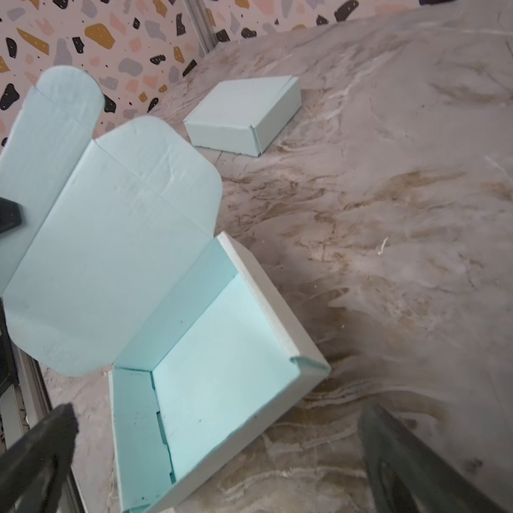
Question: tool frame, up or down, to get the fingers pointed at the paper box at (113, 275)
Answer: Down

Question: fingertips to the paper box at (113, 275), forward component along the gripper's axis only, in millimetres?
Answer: 127 millimetres

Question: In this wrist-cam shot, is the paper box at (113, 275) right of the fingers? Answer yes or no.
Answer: No

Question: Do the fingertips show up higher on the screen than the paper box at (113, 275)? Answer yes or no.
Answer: No

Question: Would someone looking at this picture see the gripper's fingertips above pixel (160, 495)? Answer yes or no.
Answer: Yes

